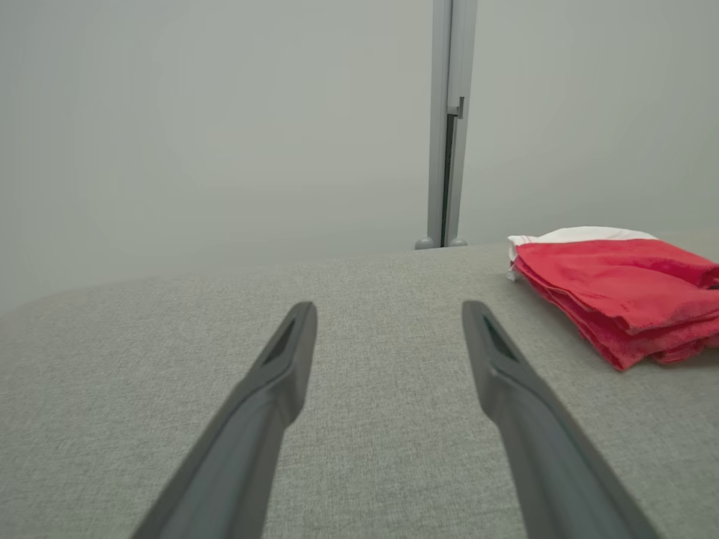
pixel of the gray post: <446, 120>
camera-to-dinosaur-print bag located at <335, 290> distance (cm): not in the image
